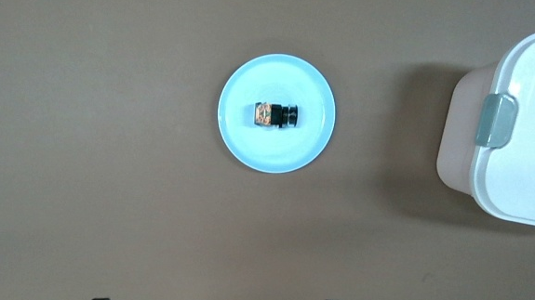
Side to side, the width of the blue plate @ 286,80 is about 187mm.
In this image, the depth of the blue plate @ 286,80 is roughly 574mm.
